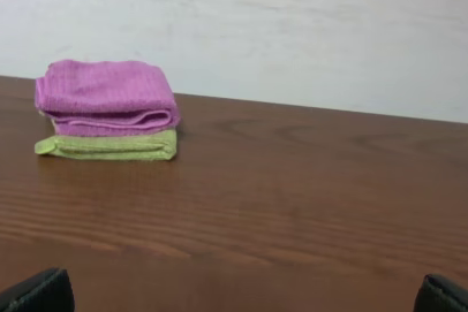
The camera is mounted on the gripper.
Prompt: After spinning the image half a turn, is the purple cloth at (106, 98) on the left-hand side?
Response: no

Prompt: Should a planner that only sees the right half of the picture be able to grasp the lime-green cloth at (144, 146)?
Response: no

